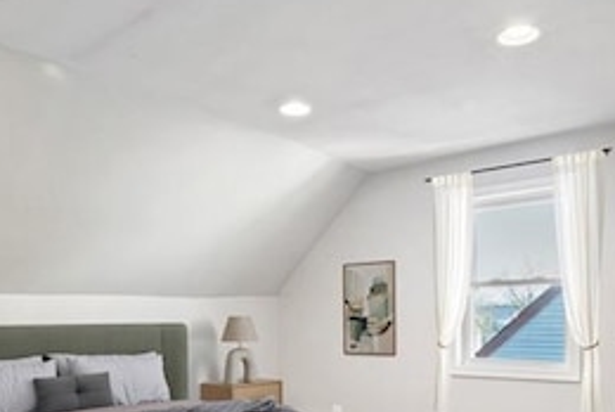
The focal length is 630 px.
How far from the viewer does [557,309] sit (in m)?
4.39

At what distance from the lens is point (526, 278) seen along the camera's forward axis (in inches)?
180

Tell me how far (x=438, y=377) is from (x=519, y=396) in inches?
25.2

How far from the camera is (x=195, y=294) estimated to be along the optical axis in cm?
541

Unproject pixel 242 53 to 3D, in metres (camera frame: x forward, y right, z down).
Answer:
(3.16, -0.30, -0.68)

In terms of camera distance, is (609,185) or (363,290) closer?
(609,185)

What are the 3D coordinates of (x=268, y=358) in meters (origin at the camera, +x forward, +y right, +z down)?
(5.83, -0.36, 1.46)

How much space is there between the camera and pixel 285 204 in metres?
5.12

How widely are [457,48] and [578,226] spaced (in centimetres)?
180

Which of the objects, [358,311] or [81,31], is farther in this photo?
[358,311]

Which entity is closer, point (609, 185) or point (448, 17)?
point (448, 17)

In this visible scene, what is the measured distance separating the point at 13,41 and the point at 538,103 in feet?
9.03

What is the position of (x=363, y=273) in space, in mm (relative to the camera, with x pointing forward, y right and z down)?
(5346, 482, 599)

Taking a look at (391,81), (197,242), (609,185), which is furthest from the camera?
(197,242)

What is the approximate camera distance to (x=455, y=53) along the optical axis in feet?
10.3

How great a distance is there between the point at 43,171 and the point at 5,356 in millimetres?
1269

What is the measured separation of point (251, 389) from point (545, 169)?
2.83 metres

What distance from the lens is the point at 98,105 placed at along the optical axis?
360 cm

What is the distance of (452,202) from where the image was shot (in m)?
4.86

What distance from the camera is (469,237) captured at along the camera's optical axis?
15.5ft

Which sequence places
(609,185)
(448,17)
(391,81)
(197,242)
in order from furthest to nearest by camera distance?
(197,242), (609,185), (391,81), (448,17)

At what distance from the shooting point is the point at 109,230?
434 centimetres

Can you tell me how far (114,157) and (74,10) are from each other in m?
1.29
